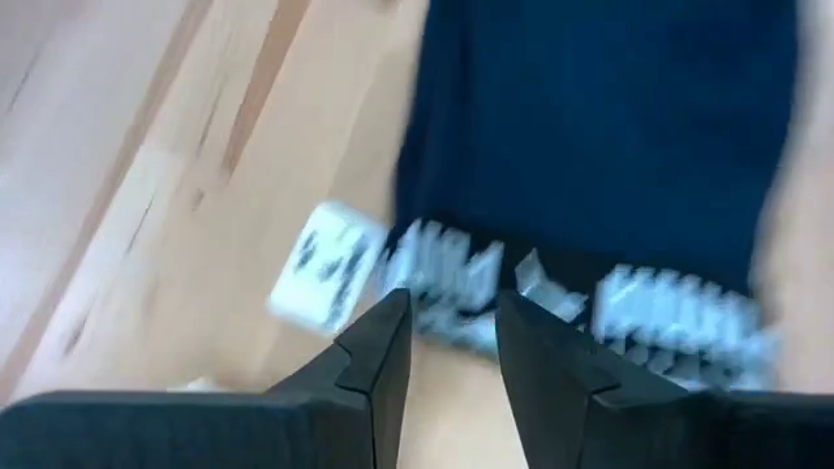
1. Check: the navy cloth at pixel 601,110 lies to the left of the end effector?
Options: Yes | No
No
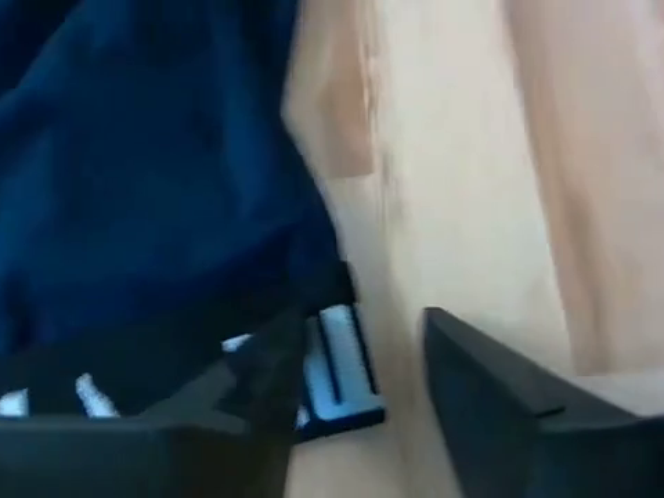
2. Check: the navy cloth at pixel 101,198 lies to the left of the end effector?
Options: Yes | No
Yes
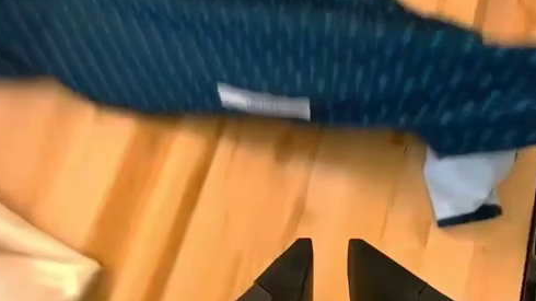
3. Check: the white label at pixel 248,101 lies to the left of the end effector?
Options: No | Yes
Yes
